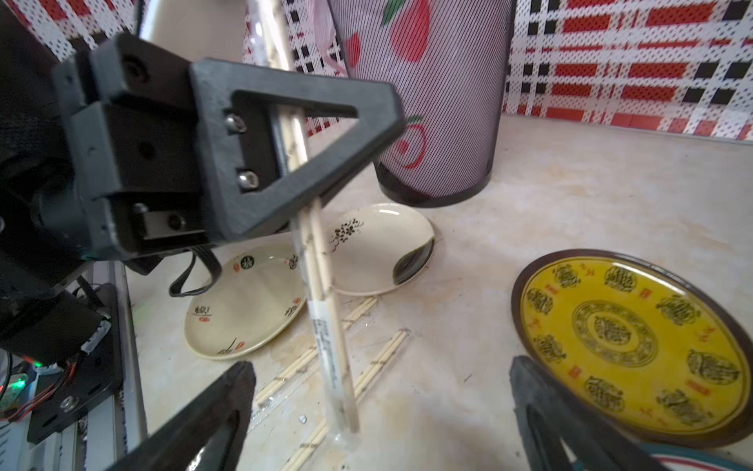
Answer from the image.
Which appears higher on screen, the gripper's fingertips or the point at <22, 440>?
The gripper's fingertips.
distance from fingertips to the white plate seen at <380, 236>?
27.0 cm.
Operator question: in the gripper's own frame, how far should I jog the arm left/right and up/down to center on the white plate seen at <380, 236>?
Left by 0.1 cm / down by 7.9 cm.
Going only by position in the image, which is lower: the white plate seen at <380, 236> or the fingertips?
The fingertips.
